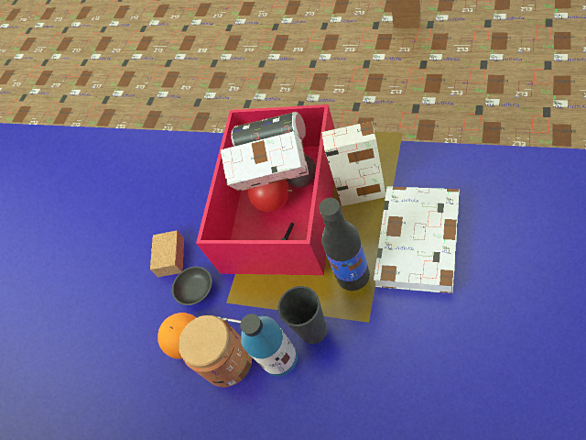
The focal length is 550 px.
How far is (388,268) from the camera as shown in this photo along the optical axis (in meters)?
0.934

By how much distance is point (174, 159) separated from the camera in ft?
4.025

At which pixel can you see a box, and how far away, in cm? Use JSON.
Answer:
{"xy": [167, 254], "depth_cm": 105.5}

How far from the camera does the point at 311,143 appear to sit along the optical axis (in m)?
1.139

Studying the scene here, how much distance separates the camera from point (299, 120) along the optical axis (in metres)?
1.011

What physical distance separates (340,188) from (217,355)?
0.373m

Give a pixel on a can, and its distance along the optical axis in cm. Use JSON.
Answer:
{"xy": [268, 128], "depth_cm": 100.7}

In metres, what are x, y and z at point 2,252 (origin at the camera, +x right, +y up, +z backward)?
(-0.622, -0.070, -1.205)

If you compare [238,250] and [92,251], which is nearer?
[238,250]

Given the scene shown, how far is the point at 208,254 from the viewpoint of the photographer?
3.207 ft

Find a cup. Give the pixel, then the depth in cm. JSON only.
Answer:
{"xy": [300, 312], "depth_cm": 92.0}

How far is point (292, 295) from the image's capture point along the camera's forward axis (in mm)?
877

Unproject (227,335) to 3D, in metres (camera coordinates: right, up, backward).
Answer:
(-0.100, -0.177, -0.847)

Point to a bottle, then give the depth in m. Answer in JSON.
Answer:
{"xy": [343, 247], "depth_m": 0.839}

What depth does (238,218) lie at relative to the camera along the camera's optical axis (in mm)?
1098

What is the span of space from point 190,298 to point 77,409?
267mm

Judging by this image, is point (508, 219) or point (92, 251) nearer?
point (508, 219)

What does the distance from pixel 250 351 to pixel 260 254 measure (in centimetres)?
18.7

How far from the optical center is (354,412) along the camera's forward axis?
855mm

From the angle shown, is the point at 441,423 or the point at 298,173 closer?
the point at 441,423

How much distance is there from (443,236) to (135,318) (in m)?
0.583
